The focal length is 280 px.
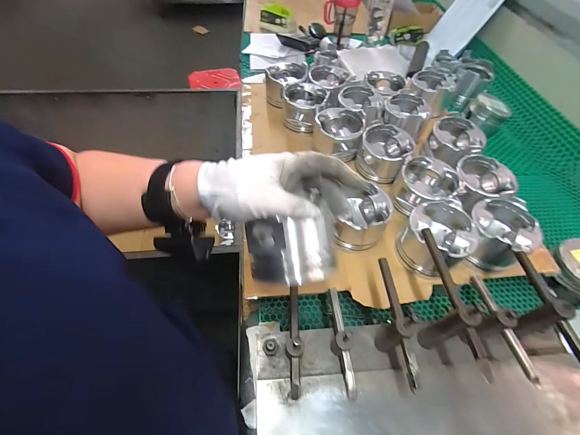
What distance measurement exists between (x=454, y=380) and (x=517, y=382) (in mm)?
81

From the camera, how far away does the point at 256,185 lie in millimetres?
247

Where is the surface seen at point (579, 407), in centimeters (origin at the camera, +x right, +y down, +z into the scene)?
(35.7, 23.4, 34.2)

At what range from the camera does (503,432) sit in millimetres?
318

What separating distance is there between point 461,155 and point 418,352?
377 mm

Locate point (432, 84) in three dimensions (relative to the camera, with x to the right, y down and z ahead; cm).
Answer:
(37.0, -34.4, 72.0)

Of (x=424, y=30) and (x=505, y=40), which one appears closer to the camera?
(x=505, y=40)

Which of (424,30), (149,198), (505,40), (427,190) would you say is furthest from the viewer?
(424,30)

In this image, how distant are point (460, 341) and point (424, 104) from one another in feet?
1.62

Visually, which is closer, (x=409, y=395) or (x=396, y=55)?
(x=409, y=395)

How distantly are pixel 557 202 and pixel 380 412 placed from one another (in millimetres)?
803

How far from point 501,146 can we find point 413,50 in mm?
520

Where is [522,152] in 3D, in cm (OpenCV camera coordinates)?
(68.5, -19.3, 81.9)

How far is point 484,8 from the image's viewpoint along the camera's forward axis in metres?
1.01

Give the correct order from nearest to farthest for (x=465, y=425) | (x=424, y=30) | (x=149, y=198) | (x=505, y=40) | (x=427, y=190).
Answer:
(x=149, y=198)
(x=465, y=425)
(x=427, y=190)
(x=505, y=40)
(x=424, y=30)

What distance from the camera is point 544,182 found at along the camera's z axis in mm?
772

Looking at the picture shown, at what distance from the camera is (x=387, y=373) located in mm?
347

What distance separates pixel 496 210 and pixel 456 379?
294 millimetres

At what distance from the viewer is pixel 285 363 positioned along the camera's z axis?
14.10 inches

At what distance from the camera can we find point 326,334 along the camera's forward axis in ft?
1.25

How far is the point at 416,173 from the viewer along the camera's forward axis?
54.7 centimetres

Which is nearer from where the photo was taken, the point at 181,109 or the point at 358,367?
the point at 358,367

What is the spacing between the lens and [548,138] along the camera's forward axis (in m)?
0.80
